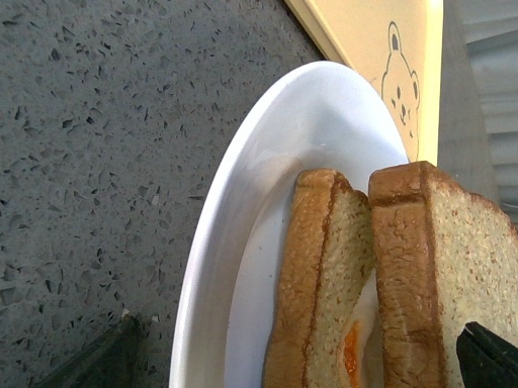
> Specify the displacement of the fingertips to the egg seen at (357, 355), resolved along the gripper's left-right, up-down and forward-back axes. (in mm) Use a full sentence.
For the jaws to reach the egg seen at (357, 355), they need to travel 30 mm to the right, 43 mm down and 35 mm forward.
